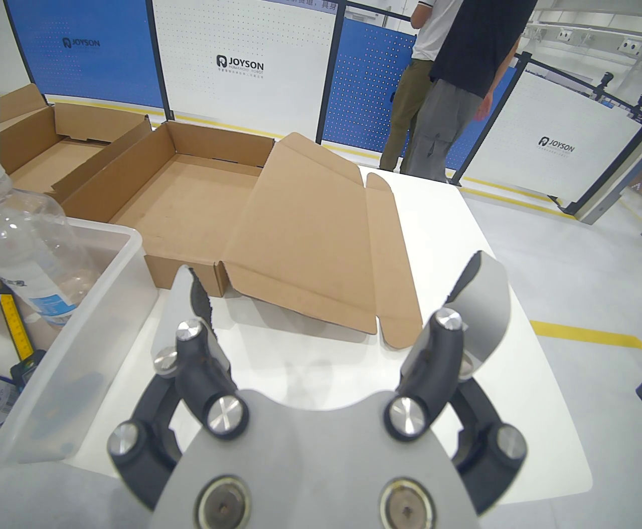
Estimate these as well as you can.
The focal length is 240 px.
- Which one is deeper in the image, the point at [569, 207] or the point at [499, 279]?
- The point at [569, 207]
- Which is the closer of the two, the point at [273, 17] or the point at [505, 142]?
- The point at [273, 17]
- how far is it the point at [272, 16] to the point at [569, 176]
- 3.13 meters
